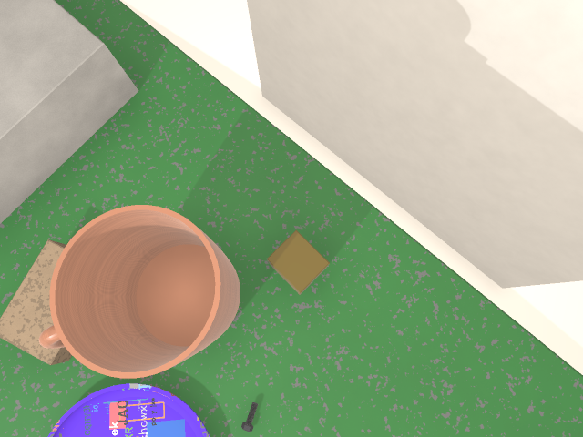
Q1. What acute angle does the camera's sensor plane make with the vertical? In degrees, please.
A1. approximately 78°

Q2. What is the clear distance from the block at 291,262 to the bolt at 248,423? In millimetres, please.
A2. approximately 90mm

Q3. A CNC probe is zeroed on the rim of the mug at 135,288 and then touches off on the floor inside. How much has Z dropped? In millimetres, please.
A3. approximately 113mm

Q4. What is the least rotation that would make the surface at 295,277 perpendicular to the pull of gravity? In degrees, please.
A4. approximately 0°

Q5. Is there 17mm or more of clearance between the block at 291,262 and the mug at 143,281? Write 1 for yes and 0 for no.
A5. 1

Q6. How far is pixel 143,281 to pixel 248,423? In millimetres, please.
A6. approximately 141mm

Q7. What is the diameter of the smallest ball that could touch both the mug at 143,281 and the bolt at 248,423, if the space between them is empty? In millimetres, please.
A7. approximately 56mm

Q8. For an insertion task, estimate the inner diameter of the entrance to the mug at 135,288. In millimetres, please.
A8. approximately 90mm

